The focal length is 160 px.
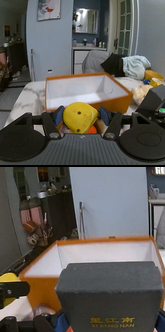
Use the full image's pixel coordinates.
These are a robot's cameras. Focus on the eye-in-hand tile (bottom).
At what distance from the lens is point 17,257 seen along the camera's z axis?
2642 mm

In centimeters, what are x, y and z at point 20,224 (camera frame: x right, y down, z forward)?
(-110.1, -46.5, 274.5)

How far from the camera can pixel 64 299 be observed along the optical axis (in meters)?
0.10

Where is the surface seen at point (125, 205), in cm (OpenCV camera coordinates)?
(48.4, -52.0, 182.7)

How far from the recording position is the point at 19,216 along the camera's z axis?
272.0 centimetres

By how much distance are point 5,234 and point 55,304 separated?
95.70 inches

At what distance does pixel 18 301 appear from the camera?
44.1 cm

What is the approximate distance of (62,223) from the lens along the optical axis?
132.32 inches

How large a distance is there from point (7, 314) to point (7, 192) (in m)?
2.52

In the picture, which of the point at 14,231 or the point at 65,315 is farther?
the point at 14,231

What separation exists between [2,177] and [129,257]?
8.520ft

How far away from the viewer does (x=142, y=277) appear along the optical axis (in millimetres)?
89

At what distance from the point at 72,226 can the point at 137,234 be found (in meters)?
2.09

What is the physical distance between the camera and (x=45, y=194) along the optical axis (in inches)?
117.80

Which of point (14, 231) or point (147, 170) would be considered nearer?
point (147, 170)

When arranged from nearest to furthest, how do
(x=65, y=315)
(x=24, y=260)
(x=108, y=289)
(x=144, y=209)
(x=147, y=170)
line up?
(x=108, y=289), (x=65, y=315), (x=144, y=209), (x=147, y=170), (x=24, y=260)

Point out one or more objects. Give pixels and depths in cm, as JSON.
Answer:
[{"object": "dark grey box", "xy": [109, 296], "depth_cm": 8.8}]

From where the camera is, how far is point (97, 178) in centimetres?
180.7
